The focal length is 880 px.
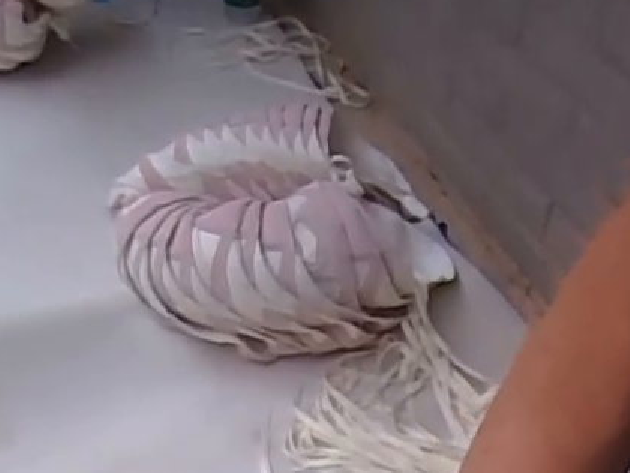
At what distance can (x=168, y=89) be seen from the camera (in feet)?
4.97

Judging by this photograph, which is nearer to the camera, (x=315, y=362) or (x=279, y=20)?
(x=315, y=362)

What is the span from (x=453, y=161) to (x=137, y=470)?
0.65 meters

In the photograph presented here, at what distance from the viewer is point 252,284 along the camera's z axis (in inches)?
35.10

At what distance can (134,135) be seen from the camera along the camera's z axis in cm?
151.5

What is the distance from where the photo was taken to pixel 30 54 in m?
1.44

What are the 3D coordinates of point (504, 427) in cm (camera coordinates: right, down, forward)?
(7.2, 7.3, 32.8)

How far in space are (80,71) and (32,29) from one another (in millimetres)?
117

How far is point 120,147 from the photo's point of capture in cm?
148.9

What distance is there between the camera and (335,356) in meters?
0.98

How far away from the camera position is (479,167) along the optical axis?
1293 millimetres

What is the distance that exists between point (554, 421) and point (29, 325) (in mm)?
758

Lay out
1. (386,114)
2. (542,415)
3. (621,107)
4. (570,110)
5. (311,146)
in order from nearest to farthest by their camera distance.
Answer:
(542,415) < (621,107) < (570,110) < (311,146) < (386,114)

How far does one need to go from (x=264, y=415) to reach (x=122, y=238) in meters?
0.25

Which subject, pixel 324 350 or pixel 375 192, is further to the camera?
pixel 375 192

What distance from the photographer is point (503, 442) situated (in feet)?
1.06

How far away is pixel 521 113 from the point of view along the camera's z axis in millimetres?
1220

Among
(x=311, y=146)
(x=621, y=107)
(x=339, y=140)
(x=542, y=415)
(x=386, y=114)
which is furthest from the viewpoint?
(x=386, y=114)

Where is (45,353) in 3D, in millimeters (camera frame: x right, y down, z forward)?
(-281, 123, 956)

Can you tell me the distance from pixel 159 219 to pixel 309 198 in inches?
6.61

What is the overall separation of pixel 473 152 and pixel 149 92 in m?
0.57

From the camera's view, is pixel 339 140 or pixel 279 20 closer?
pixel 339 140

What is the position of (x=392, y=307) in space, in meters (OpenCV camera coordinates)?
(0.086, 0.078, 0.968)
